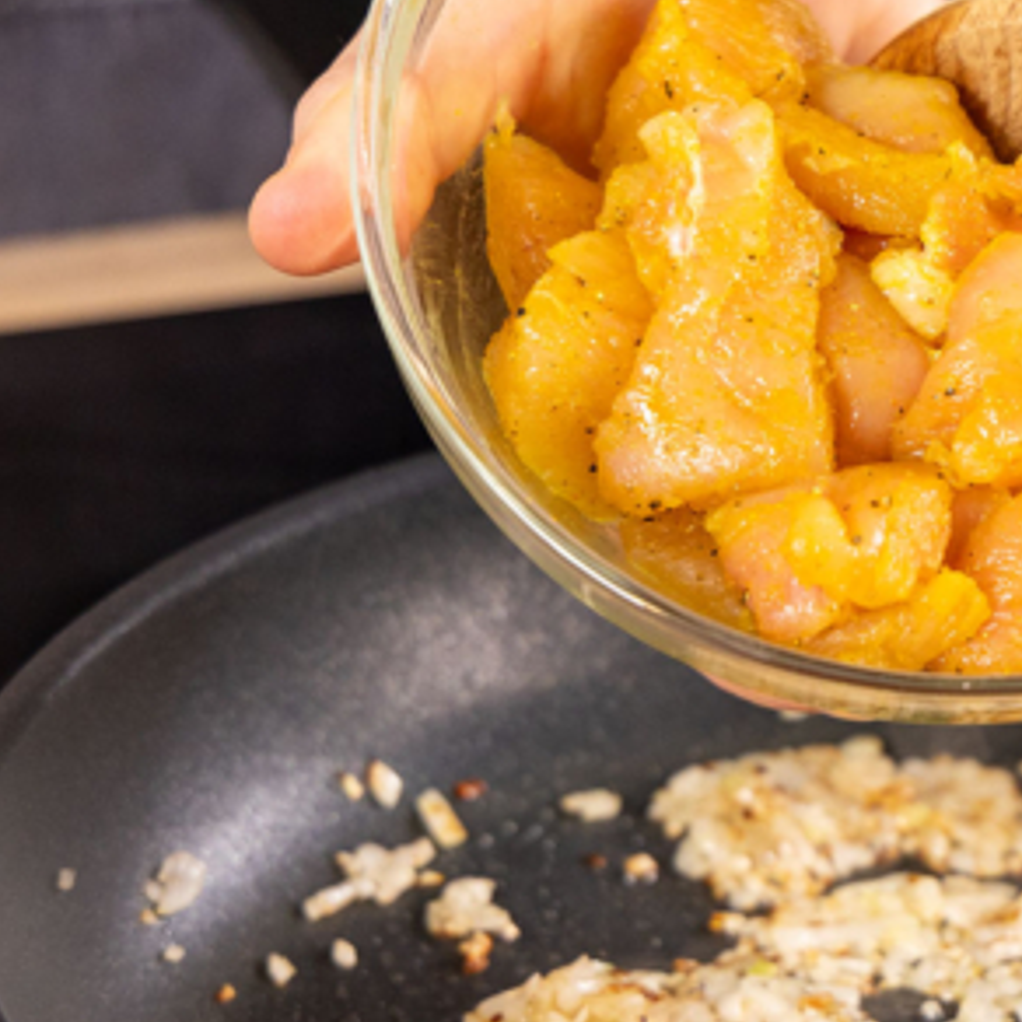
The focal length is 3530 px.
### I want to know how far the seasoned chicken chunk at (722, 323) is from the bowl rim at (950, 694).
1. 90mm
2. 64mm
2

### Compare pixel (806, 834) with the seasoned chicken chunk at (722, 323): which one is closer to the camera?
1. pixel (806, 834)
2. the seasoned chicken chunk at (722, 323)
2

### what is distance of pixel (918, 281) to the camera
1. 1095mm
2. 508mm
2

